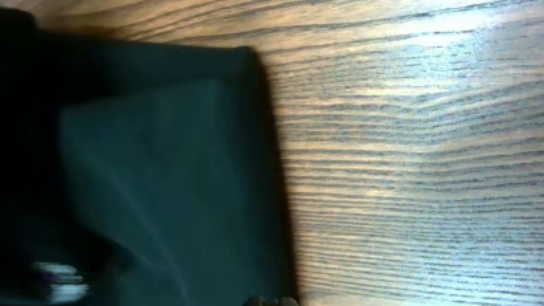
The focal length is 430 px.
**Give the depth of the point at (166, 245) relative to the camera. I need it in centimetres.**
The estimated depth of the point at (166, 245) from the camera is 22.5 cm.

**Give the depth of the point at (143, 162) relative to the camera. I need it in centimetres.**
The estimated depth of the point at (143, 162) from the camera is 21.4 cm.

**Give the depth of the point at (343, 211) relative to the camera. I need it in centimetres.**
The estimated depth of the point at (343, 211) from the camera is 19.3 cm.

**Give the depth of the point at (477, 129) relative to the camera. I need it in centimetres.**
The estimated depth of the point at (477, 129) from the camera is 15.7 cm.

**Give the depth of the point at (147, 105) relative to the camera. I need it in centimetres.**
The estimated depth of the point at (147, 105) from the camera is 20.6 cm.

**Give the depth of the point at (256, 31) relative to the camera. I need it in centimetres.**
The estimated depth of the point at (256, 31) from the camera is 19.1 cm.

